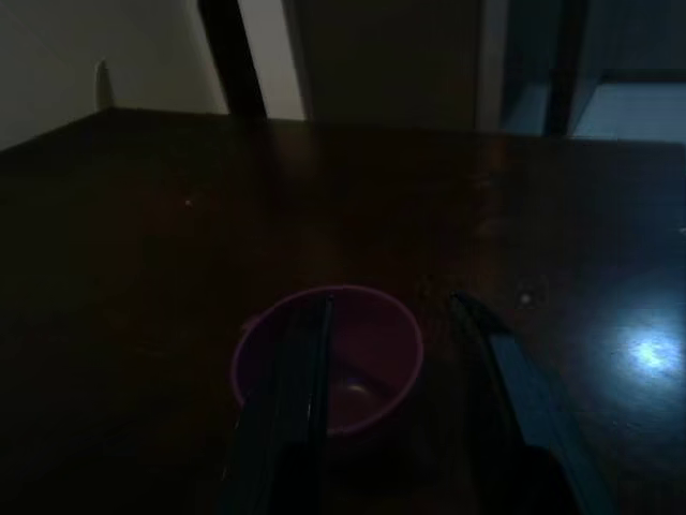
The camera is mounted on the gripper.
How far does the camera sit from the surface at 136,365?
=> The camera is 28.4 cm from the surface at 136,365.
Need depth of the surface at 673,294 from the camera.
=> That's 27.4 cm.
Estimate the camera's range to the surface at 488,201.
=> Somewhere near 38.1 cm.
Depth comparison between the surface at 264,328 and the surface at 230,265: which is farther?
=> That's the surface at 230,265.
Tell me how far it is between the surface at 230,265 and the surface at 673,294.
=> My estimate is 31.4 cm.
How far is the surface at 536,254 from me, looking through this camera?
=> Roughly 31.6 cm.
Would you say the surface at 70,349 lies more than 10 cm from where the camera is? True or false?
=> true
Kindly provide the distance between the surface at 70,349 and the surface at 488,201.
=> Straight line: 34.8 cm.
